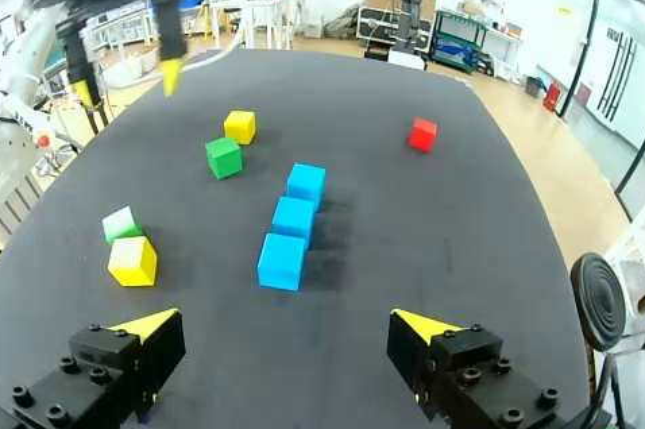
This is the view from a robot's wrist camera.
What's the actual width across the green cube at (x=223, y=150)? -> 35 mm.
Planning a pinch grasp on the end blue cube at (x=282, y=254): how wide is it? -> 30 mm.
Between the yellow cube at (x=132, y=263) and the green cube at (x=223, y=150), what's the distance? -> 148 mm.
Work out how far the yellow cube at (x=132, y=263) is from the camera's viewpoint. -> 188 mm.
